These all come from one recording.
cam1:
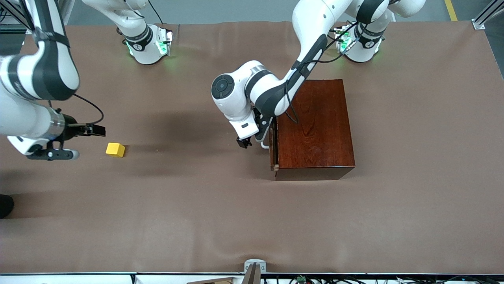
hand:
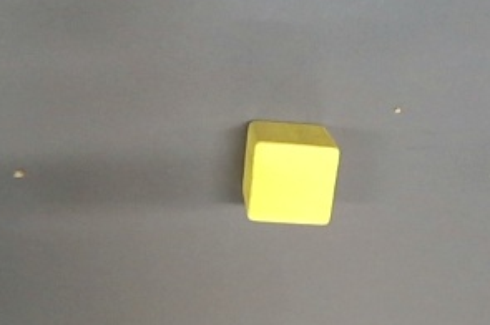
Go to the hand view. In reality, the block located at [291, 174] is 0.06 meters wide.
